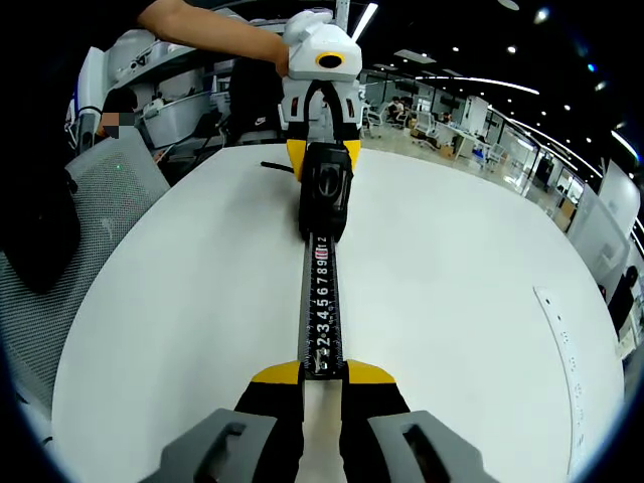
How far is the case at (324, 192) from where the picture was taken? 7.4 inches
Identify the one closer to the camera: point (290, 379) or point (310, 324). Point (290, 379)
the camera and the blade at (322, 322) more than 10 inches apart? No
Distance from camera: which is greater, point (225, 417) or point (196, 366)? Point (196, 366)
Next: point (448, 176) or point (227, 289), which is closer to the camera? Point (227, 289)
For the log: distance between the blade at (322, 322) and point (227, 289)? 3.5 inches
